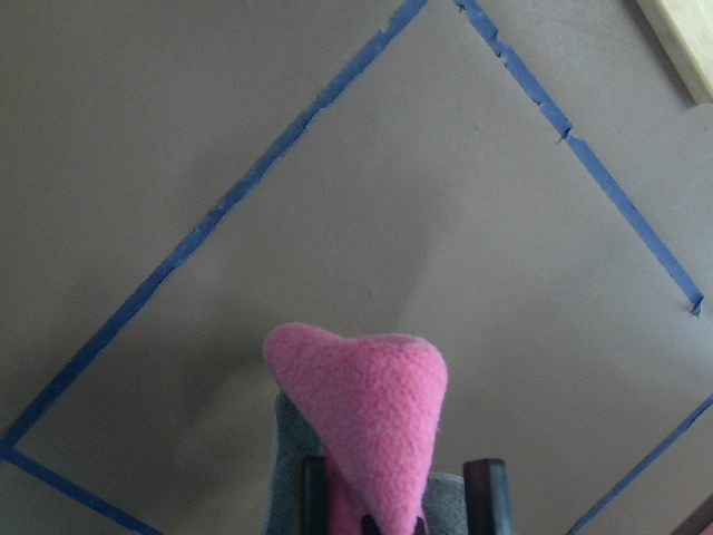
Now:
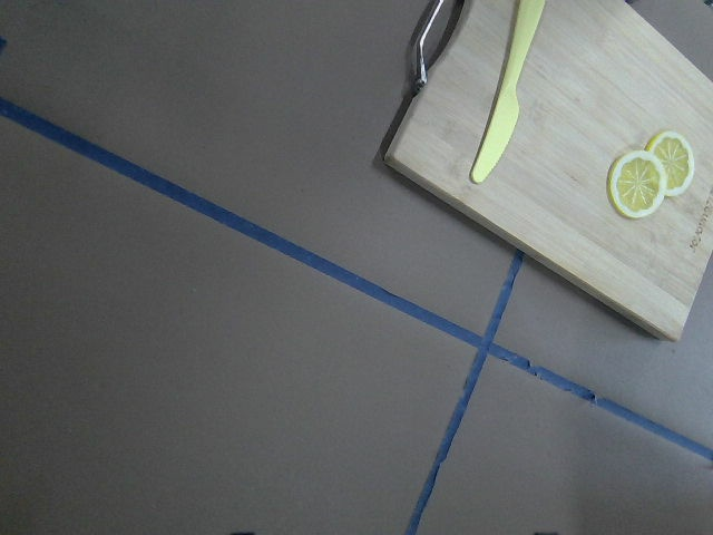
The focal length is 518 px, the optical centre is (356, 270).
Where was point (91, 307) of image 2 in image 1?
out of view
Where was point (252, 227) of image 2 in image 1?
out of view
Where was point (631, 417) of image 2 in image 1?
[608, 184]
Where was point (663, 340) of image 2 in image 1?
[700, 103]
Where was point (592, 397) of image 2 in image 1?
[565, 130]
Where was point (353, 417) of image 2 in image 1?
out of view
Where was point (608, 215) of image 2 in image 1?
out of view
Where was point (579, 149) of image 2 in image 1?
out of view
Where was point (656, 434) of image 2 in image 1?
[634, 225]
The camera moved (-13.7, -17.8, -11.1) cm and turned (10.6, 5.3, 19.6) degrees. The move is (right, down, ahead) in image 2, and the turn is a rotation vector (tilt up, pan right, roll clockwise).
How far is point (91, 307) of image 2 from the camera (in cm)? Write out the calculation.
Same point in image 1: out of view, so can't triangulate
Depth: about 33.3 cm
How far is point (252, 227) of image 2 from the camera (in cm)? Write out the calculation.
Same point in image 1: out of view, so can't triangulate
Depth: about 36.6 cm
